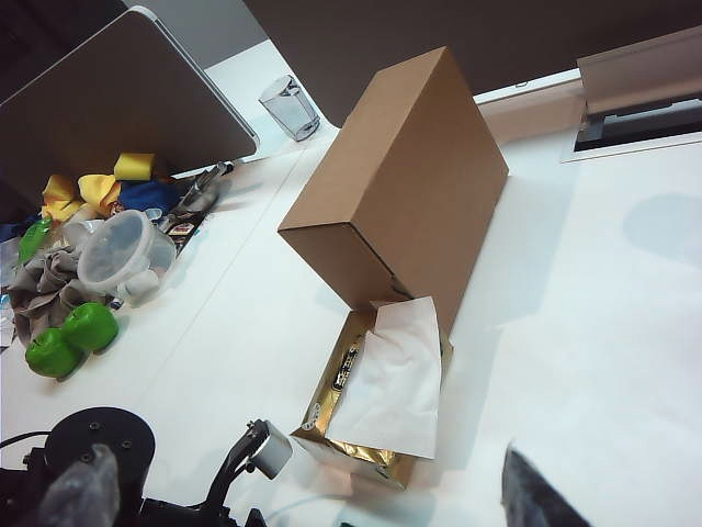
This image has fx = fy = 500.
<question>What's the distance from my viewpoint to pixel (x=339, y=318)? Measure in inches. Reply in plain English.</question>
<answer>Measured from the camera, pixel (x=339, y=318) is 23 in away.</answer>
<question>Has pixel (x=238, y=104) got more than 40 in of space between it and the camera?</question>
<answer>Yes</answer>
<question>ok so pixel (x=614, y=475) and pixel (x=599, y=40), which one is further away from the camera in this shot
Reply in plain English.</question>
<answer>Out of pixel (x=614, y=475) and pixel (x=599, y=40), the one further from the camera is pixel (x=599, y=40).</answer>
<question>quick q: pixel (x=25, y=180) farther from cam than pixel (x=335, y=112)?</question>
<answer>Yes</answer>
<question>the depth at pixel (x=398, y=301)? Measure in inches. Reply in plain English.</question>
<answer>The depth at pixel (x=398, y=301) is 18 in.</answer>
<question>Any idea how far pixel (x=614, y=475) is from pixel (x=599, y=40)? Measure in inches. Reply in plain English.</question>
<answer>Pixel (x=614, y=475) and pixel (x=599, y=40) sit about 19 in from each other.</answer>
<question>Tell me how far it is between pixel (x=25, y=180) and pixel (x=335, y=112). Measure in inches. Reply in plain English.</question>
<answer>Measured in 3D, the distance from pixel (x=25, y=180) to pixel (x=335, y=112) is 41 in.</answer>
